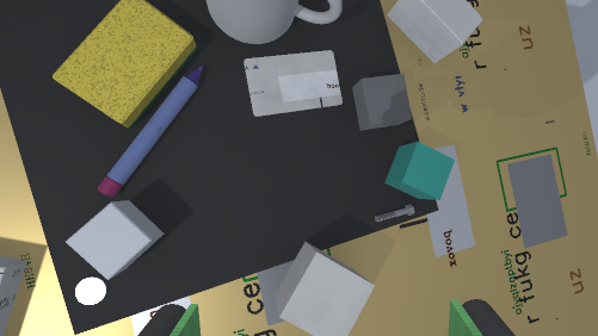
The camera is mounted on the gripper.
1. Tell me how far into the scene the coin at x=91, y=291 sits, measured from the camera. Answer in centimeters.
I'd say 29.2 cm.
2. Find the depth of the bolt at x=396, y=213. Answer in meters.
Its depth is about 0.327 m.
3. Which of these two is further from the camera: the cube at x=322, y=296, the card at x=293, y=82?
The card is deeper.
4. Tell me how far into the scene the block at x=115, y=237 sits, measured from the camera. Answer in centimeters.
26.1 cm, roughly.
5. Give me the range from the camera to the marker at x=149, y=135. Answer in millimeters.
294 mm.
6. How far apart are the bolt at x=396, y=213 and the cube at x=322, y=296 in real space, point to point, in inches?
Around 4.4 in, point to point.
